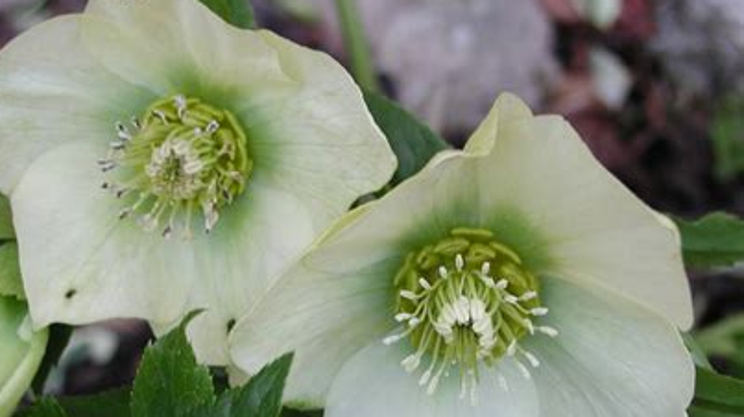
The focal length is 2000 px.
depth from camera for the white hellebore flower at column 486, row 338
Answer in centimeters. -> That's 28.9 centimeters.
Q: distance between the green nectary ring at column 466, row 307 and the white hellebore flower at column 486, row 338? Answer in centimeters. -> About 0.5 centimeters, straight-line.
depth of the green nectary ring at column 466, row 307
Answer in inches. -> I'd estimate 11.4 inches.
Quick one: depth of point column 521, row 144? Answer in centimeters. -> 26.5 centimeters from the camera.
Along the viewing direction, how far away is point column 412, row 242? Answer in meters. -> Roughly 0.291 meters from the viewpoint.
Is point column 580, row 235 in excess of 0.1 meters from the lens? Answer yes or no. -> Yes
